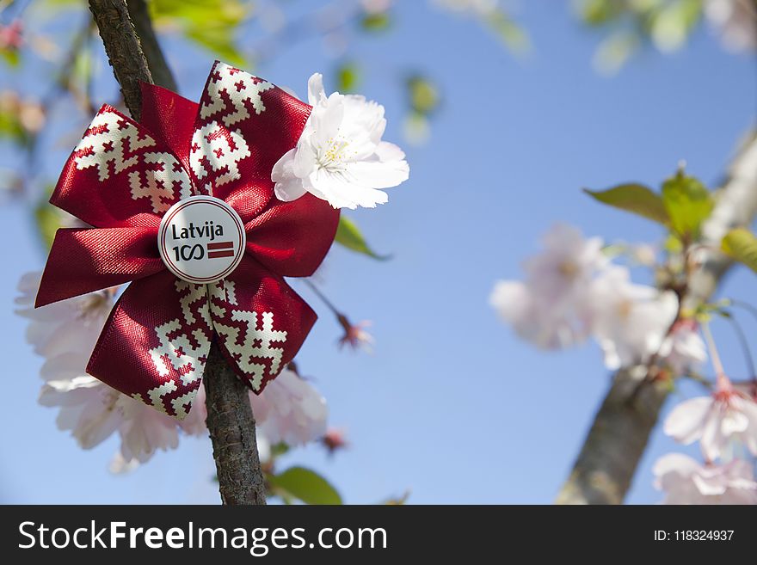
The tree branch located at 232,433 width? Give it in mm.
12
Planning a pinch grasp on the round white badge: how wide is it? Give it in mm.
25
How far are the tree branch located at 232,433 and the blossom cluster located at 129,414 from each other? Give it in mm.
56
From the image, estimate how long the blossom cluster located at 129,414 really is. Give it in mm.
98
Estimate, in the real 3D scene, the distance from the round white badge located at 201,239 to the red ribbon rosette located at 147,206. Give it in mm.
21
